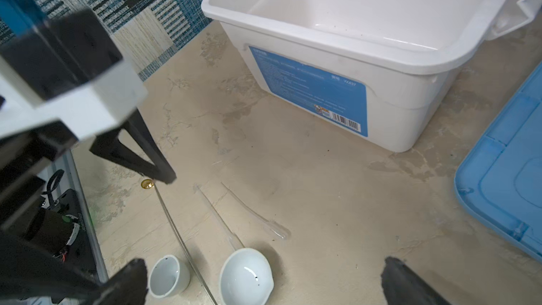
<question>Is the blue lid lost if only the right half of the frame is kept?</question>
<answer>No</answer>
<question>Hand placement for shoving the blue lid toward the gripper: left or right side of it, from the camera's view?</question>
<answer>Right</answer>
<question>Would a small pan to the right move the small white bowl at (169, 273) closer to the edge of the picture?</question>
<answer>Yes</answer>
